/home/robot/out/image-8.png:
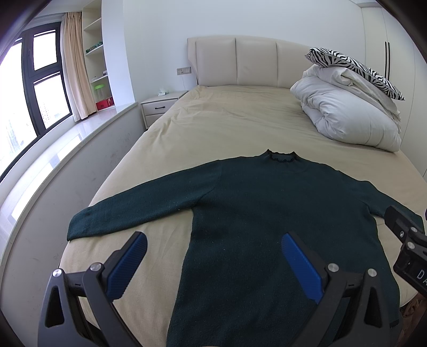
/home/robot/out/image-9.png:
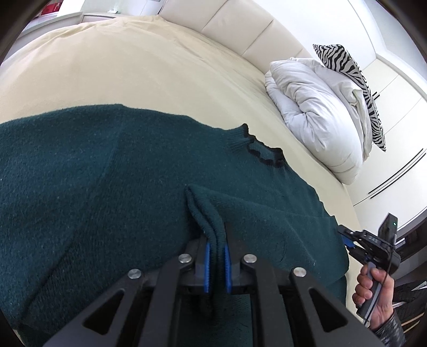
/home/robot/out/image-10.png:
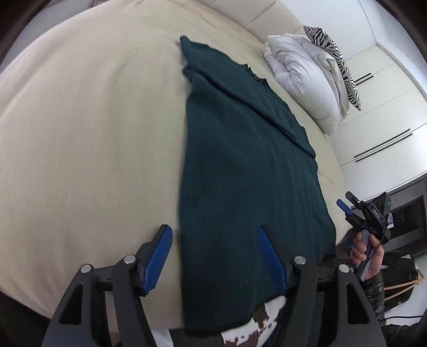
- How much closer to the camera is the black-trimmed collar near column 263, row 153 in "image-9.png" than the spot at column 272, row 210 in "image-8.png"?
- 9.1 cm.
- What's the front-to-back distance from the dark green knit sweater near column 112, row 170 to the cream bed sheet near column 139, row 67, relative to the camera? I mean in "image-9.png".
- 8.9 cm.
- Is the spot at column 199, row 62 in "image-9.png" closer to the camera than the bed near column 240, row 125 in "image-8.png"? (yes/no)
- Yes.
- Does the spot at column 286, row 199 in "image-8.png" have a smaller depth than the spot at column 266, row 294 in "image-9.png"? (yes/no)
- No.
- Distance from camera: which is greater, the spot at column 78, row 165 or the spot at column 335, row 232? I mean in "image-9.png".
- The spot at column 335, row 232.
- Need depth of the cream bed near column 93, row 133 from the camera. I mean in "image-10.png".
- 10.1 cm.
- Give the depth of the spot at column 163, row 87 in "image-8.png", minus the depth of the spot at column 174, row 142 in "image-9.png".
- 169.1 cm.
